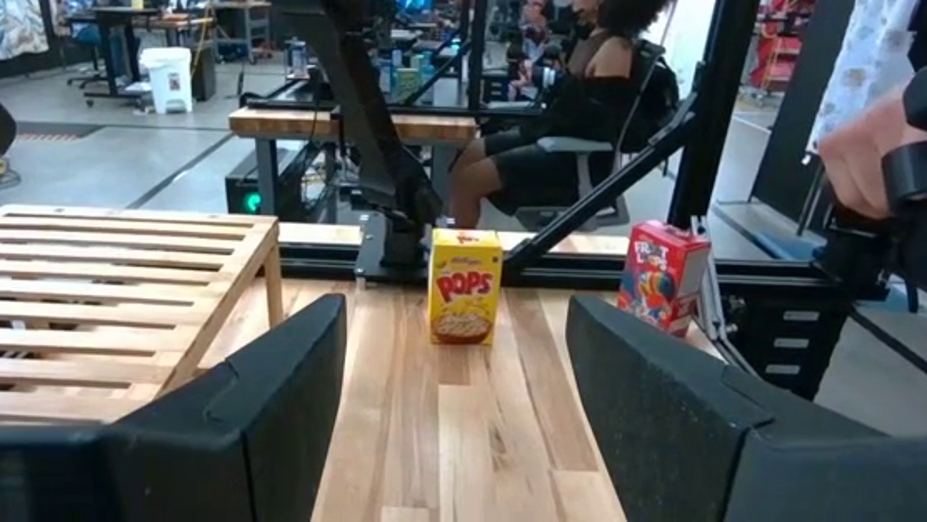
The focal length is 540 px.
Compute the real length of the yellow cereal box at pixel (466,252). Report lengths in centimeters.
12.5 centimeters
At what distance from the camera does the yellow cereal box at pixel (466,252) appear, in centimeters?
56.2 centimeters
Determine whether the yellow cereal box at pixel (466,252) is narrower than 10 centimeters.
yes
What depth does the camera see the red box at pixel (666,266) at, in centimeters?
60.0 centimeters
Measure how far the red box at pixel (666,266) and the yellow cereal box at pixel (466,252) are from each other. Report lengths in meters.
0.231 meters
